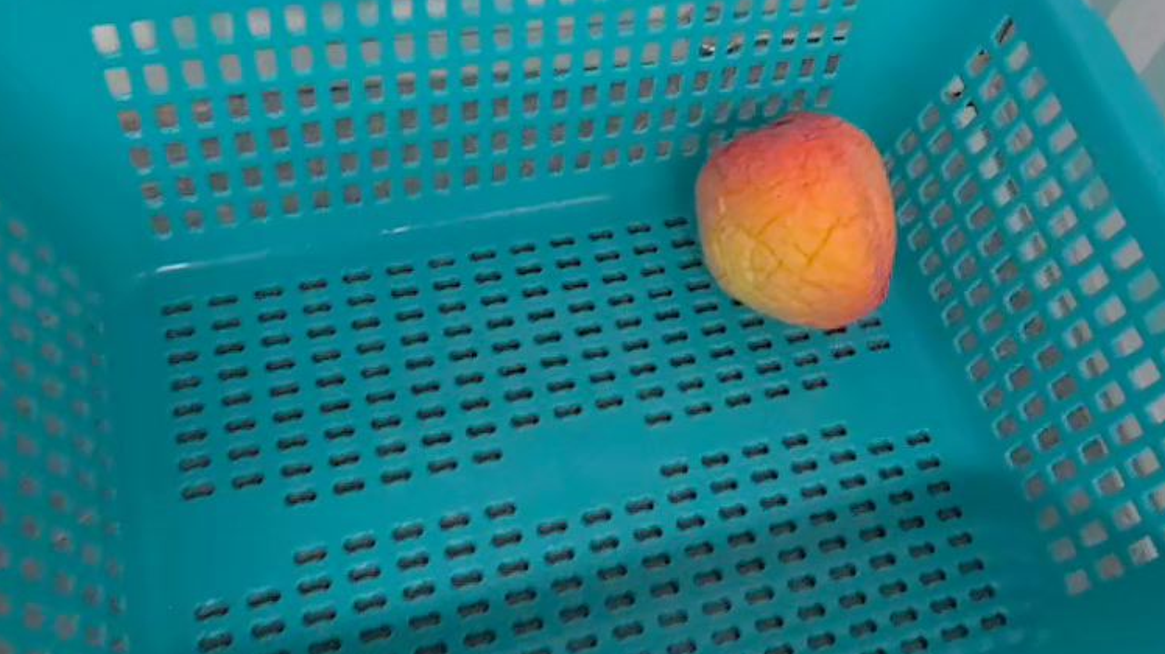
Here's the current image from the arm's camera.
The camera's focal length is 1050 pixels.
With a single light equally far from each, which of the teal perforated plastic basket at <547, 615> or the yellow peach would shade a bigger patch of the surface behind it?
the teal perforated plastic basket
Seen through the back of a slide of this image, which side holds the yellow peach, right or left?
left
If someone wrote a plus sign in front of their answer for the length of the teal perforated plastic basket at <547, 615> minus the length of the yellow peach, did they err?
no
